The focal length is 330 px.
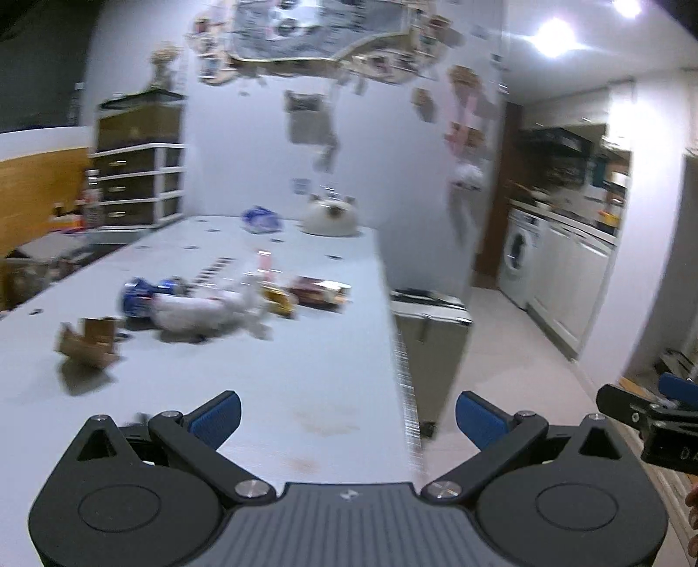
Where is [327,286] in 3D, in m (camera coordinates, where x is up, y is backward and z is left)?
(0.052, -0.523, 0.033)

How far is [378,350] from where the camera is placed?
41.5cm

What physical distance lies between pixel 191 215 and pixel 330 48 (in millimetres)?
817

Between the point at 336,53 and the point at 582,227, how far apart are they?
74.56 inches

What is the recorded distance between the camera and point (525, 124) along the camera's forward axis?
8.239ft

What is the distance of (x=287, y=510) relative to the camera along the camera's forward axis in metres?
0.05

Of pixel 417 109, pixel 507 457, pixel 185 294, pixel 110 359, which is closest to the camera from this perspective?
pixel 507 457

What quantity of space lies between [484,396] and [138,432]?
1.66 m

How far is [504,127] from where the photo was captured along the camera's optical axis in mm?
2588

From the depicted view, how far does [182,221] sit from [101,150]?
45.6cm

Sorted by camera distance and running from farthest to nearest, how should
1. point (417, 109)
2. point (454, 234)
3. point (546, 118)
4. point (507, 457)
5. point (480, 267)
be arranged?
point (480, 267) > point (546, 118) > point (454, 234) > point (417, 109) > point (507, 457)

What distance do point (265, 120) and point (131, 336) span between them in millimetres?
941

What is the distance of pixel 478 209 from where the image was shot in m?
1.08

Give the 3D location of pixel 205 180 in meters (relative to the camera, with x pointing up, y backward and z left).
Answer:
(0.526, -1.073, 0.540)

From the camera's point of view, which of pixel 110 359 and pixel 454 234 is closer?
pixel 110 359

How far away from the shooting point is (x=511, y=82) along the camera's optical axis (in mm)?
1957

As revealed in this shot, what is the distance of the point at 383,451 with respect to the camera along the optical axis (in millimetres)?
267

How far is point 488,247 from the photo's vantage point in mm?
3097

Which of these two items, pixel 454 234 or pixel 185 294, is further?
pixel 454 234

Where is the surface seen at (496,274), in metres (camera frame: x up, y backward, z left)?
(0.474, -3.203, -1.581)

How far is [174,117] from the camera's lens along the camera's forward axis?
2.923 feet

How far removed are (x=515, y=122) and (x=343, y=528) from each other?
3652 mm

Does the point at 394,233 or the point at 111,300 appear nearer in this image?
the point at 111,300
